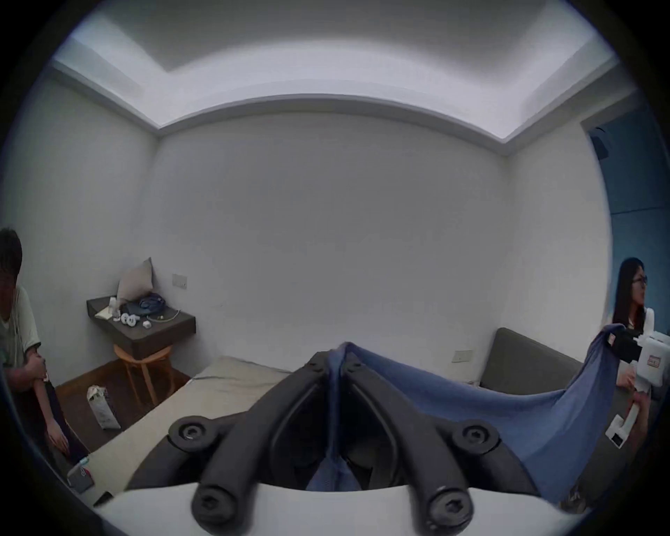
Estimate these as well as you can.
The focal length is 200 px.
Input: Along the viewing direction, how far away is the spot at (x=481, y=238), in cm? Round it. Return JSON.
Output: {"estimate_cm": 111}
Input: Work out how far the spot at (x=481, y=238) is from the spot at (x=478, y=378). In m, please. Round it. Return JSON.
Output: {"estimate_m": 1.09}
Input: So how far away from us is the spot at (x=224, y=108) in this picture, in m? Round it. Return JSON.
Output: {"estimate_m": 1.03}
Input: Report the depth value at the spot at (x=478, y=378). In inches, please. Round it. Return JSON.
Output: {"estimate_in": 45}
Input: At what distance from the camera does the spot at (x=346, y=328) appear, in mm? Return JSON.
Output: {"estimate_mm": 1186}
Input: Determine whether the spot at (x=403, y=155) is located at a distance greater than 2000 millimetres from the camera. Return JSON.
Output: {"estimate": false}
